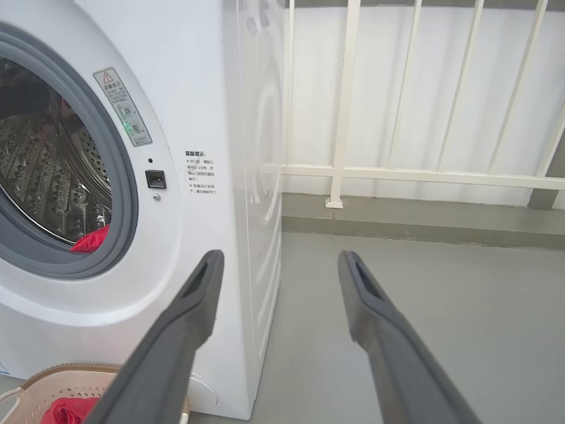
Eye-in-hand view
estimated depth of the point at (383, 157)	110.3 centimetres
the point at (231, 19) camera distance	24.7 centimetres
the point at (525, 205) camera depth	118.5 centimetres
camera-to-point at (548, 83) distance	97.6 centimetres
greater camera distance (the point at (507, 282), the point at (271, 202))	the point at (507, 282)
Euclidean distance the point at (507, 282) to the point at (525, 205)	53.0 centimetres
